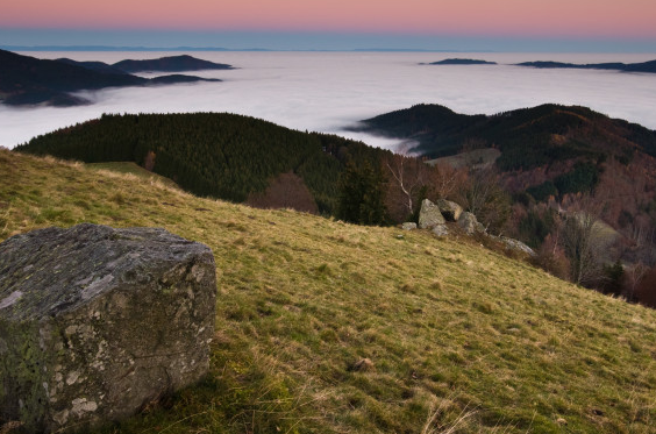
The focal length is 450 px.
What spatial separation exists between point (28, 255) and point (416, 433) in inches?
206

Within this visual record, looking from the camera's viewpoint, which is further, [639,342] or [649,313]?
[649,313]

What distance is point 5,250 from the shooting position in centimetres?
586

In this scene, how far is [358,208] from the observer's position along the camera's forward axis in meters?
57.1

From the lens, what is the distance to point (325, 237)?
17.7 m

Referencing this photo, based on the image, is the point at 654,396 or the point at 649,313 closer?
the point at 654,396

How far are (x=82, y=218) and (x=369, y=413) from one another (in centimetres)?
1080

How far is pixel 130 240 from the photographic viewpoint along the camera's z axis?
5.32 m

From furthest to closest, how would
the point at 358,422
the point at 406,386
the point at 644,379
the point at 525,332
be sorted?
the point at 525,332 → the point at 644,379 → the point at 406,386 → the point at 358,422

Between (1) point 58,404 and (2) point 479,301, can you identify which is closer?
(1) point 58,404

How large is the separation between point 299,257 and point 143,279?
31.1ft

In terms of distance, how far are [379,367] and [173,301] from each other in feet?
14.6

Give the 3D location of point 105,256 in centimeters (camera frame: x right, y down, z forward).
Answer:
(-227, 38, 472)

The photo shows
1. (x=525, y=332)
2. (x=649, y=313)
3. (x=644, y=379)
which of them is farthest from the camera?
(x=649, y=313)

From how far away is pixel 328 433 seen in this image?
17.3 ft

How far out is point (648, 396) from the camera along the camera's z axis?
849cm

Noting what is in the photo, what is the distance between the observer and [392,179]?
229 ft

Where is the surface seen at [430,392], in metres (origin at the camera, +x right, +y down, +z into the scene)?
(1.61, 2.69, 7.30)

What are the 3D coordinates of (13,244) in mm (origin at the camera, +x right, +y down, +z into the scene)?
(-4038, 328, 5933)

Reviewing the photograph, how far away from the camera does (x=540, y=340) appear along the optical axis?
34.6 ft

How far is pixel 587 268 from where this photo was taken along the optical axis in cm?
5293

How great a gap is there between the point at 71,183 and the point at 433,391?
15.7m

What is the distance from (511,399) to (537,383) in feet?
3.65
